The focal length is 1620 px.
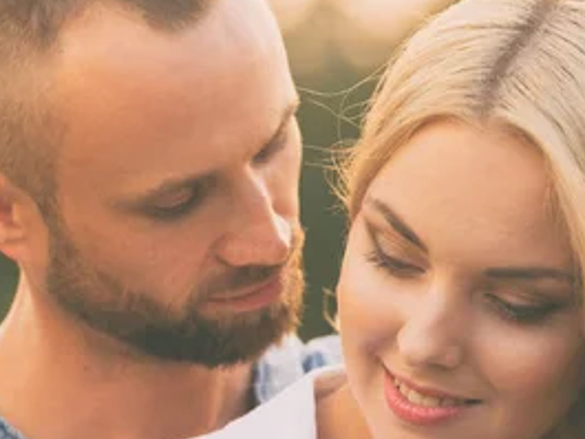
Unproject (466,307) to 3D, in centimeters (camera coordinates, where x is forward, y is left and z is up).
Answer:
(222, -24, -12)

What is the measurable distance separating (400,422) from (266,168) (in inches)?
39.9

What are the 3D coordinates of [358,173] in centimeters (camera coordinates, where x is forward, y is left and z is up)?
(238, -10, 7)

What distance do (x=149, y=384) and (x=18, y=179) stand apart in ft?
1.63

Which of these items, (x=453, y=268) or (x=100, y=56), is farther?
(x=100, y=56)

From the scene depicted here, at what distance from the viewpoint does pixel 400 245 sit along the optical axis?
2.25m

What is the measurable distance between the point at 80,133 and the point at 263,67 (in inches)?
14.9

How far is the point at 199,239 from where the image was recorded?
3.18 metres

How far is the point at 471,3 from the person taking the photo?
7.96 ft

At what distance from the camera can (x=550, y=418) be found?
2364 millimetres

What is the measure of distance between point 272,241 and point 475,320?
983mm

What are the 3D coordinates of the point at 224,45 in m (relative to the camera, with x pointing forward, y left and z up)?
(3.14, 0.13, 0.34)

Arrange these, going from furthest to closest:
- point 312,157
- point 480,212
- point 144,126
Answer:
point 312,157 → point 144,126 → point 480,212

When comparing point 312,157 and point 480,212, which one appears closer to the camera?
point 480,212

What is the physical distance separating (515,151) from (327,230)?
10831 mm

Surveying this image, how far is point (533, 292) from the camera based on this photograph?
7.33 ft

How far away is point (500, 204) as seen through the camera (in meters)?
2.18

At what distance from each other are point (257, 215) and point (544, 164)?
1.03m

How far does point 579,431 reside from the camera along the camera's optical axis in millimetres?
2618

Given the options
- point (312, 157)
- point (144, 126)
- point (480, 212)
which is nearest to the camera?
point (480, 212)

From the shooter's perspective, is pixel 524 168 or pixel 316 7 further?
pixel 316 7

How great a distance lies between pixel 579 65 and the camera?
2.28m

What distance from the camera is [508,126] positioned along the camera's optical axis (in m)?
2.21
